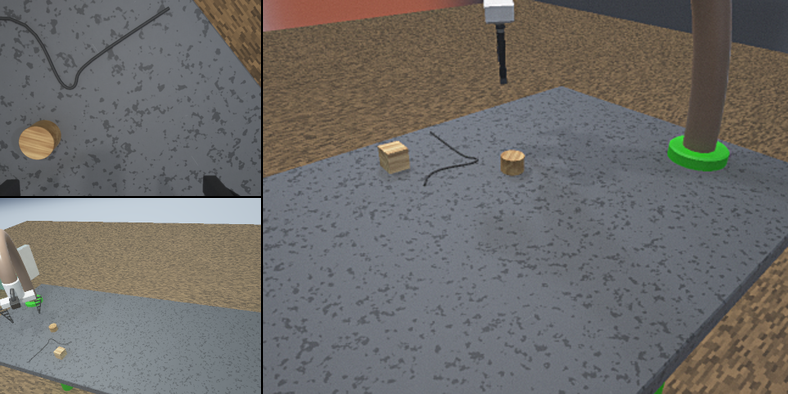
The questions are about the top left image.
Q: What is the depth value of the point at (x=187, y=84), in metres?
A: 0.223 m or so.
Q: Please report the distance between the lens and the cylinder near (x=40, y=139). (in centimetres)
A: 20.5 cm.
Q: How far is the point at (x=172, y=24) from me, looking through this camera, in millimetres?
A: Looks like 213 mm.
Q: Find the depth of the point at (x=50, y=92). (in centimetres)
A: It's roughly 22.1 cm from the lens.
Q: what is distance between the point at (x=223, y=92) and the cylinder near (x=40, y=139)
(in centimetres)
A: About 19.3 cm.
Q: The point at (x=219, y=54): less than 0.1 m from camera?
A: No.
